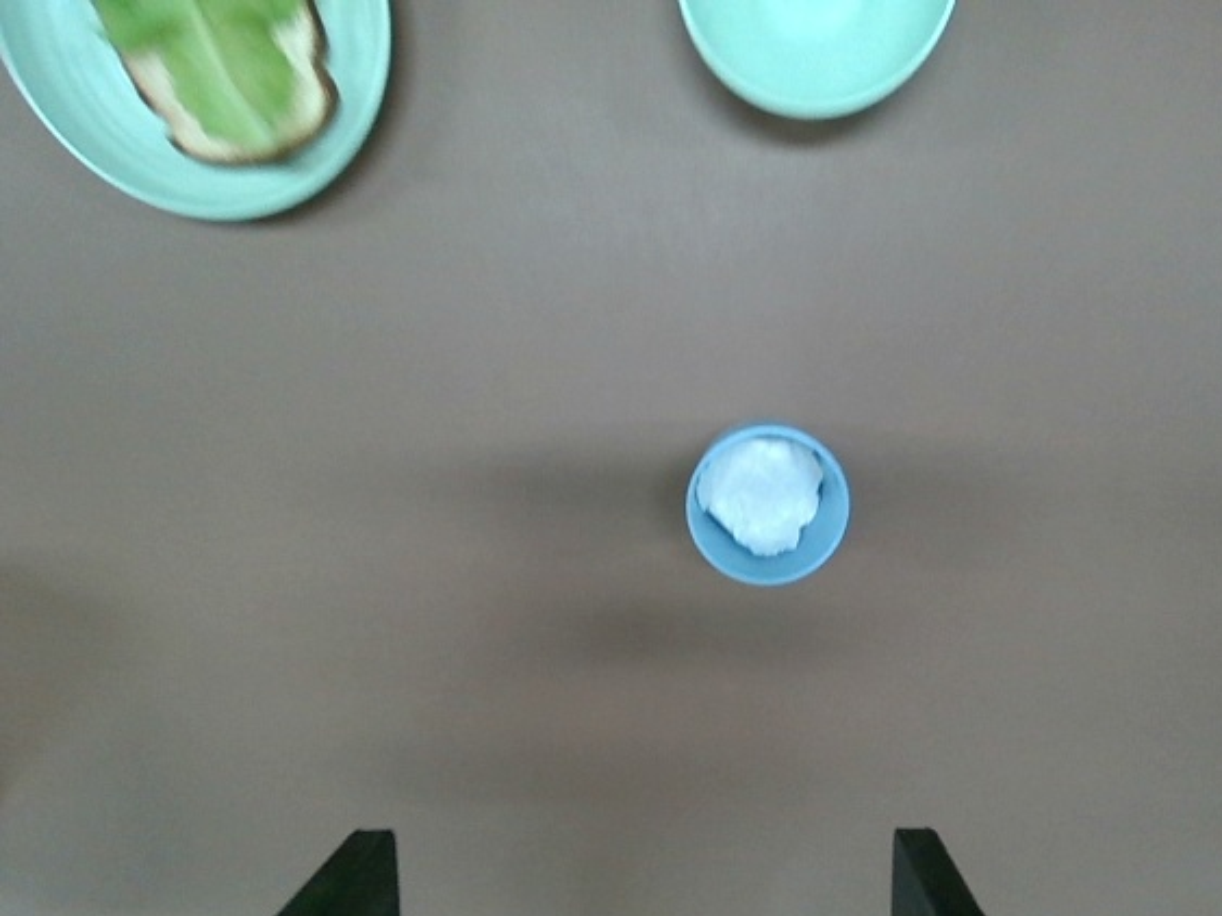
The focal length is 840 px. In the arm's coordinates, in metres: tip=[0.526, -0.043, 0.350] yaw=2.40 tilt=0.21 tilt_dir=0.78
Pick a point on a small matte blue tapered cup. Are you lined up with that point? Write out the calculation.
Small matte blue tapered cup: pixel (821, 537)
Going straight down, the gripper lands at: (689, 455)
Gap right in the image ~ 0.073 m
Gap up in the image ~ -0.032 m
Image right, in the arm's axes = (cos(yaw), sin(yaw)) = (cos(2.40), sin(2.40)) = (-0.737, 0.675)
Image up, in the arm's axes = (-sin(yaw), cos(yaw)) = (-0.675, -0.737)
Move = gap right * image right + gap up * image up = 0.073 * (-0.737, 0.675) + (-0.032) * (-0.675, -0.737) = (-0.032, 0.073) m
New position = tip + move = (0.526, -0.043) + (-0.032, 0.073) = (0.494, 0.030) m
Length of the move = sqrt((-0.032)**2 + 0.073**2) = 0.080 m
Lined up (within 0.02 m)? 0.080 >= 0.02, so no
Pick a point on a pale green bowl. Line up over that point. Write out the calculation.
Pale green bowl: pixel (808, 59)
Going straight down, the gripper lands at: (689, 455)
Gap right in the image ~ 0.067 m
Gap up in the image ~ 0.212 m
Image right, in the arm's axes = (cos(yaw), sin(yaw)) = (cos(2.40), sin(2.40)) = (-0.737, 0.675)
Image up, in the arm's axes = (-sin(yaw), cos(yaw)) = (-0.675, -0.737)
Move = gap right * image right + gap up * image up = 0.067 * (-0.737, 0.675) + 0.212 * (-0.675, -0.737) = (-0.192, -0.111) m
New position = tip + move = (0.526, -0.043) + (-0.192, -0.111) = (0.334, -0.154) m
Length of the move = sqrt((-0.192)**2 + (-0.111)**2) = 0.222 m
Already lined up (within 0.02 m)? 0.222 >= 0.02, so no
